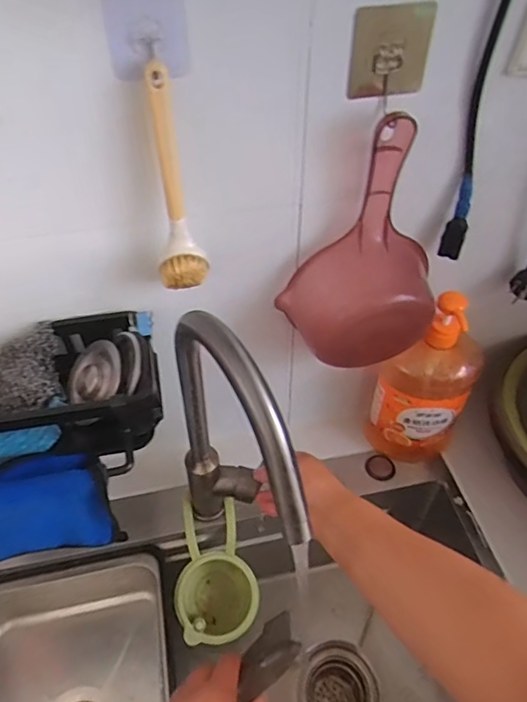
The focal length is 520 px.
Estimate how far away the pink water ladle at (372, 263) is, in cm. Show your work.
Opposite edges: (415, 120), (295, 328)
True size parallel to the image plane ≈ 23.5 cm
Size in the image = √((415 - 295)² + (328 - 120)²) = 240 px
Distance = focal length · true size / size in the image = 520 · 23.5 / 240 = 50.9 cm
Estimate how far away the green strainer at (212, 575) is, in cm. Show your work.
Opposite edges: (227, 498), (226, 645)
True size parallel to the image plane ≈ 19.1 cm
Size in the image = √((227 - 226)² + (645 - 498)²) = 147 px
Distance = focal length · true size / size in the image = 520 · 19.1 / 147 = 67.6 cm
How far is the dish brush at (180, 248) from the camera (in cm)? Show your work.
Opposite edges: (145, 66), (192, 287)
True size parallel to the image plane ≈ 18.9 cm
Size in the image = √((192 - 145)² + (287 - 66)²) = 226 px
Distance = focal length · true size / size in the image = 520 · 18.9 / 226 = 43.5 cm
